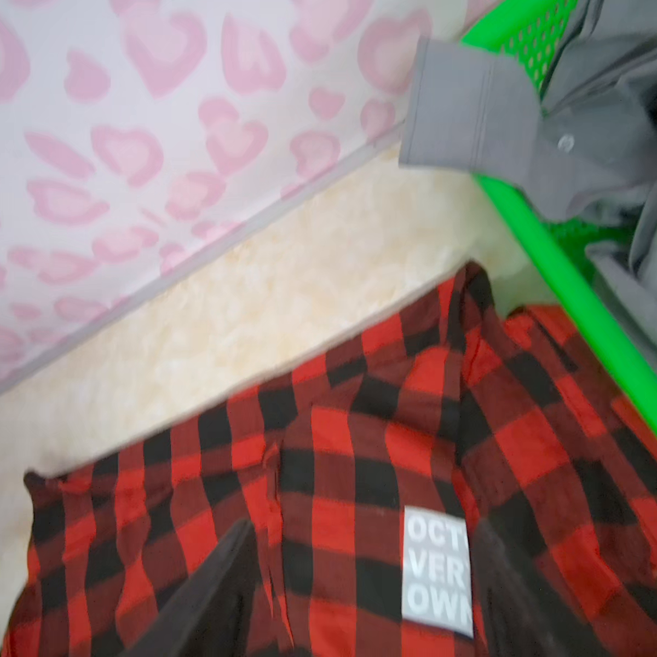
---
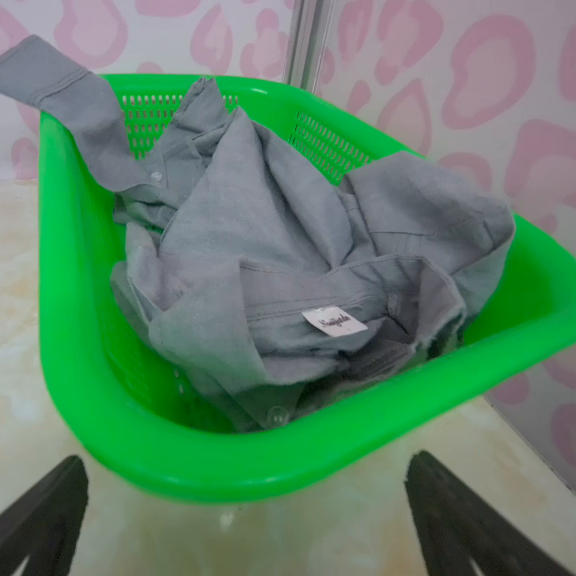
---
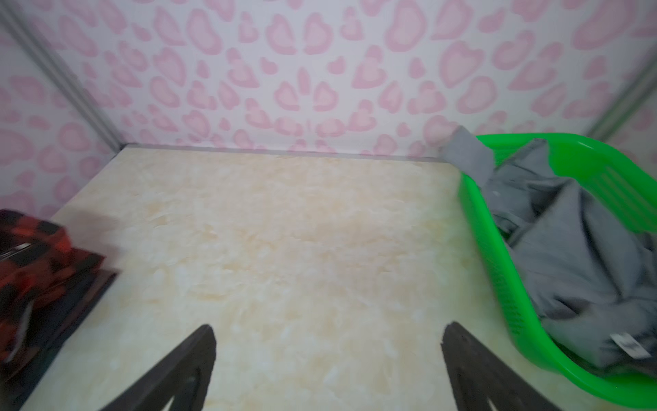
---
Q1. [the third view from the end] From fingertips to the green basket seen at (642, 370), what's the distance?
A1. 6.7 inches

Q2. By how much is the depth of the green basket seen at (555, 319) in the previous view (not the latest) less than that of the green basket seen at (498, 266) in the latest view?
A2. 5.9 inches

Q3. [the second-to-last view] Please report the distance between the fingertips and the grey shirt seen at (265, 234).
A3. 5.7 inches

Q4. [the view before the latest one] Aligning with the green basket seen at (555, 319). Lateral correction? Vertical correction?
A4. 5.8 inches right, then 0.3 inches up

